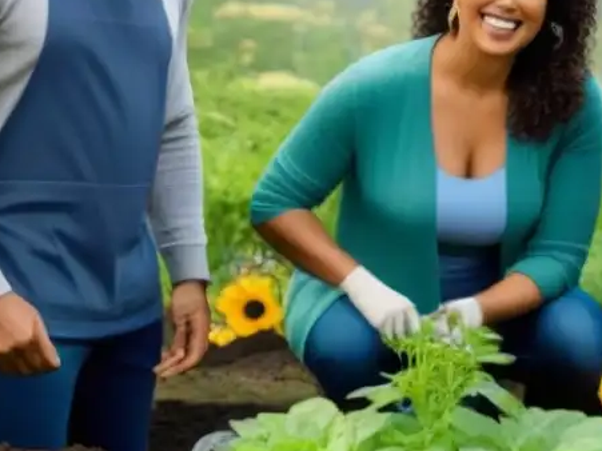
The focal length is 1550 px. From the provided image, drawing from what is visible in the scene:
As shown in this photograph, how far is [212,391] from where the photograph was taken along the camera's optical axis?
12.3 feet

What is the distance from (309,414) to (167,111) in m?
0.71

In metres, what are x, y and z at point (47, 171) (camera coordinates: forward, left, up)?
(2.55, 0.41, 0.09)

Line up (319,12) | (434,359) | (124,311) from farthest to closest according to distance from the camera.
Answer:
(319,12) > (124,311) > (434,359)

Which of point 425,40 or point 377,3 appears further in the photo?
point 377,3

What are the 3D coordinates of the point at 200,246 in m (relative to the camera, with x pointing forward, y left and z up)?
(2.85, 0.18, -0.04)

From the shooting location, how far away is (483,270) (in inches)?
111

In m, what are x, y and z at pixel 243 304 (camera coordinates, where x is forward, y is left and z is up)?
(3.99, 0.15, -0.20)

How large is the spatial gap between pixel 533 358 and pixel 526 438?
0.51 m

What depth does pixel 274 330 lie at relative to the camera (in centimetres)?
412

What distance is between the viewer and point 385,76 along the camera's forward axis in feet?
9.03

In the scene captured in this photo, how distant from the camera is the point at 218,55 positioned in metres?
5.93

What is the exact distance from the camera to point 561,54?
2.74 meters

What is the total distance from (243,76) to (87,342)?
3294mm

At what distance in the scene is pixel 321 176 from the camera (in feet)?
9.23

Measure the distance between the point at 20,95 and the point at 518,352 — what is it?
0.99 metres

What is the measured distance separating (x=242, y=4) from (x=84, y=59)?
343 cm

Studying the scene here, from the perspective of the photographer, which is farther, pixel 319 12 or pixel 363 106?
pixel 319 12

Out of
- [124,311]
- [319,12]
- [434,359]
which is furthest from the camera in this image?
[319,12]

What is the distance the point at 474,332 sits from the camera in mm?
2218

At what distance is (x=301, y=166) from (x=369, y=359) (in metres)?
0.37

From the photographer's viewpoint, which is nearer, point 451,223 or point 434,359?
point 434,359

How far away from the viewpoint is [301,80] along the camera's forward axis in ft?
19.1
